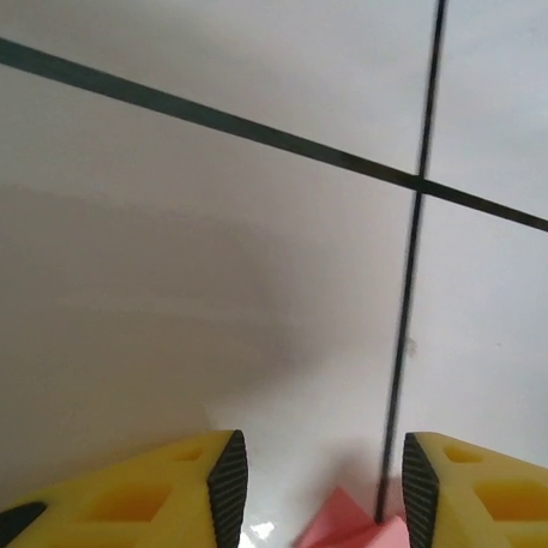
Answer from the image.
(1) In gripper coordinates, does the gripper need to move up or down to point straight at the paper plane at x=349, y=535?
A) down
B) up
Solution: A
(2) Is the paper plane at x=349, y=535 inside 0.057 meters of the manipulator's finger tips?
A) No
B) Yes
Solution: B
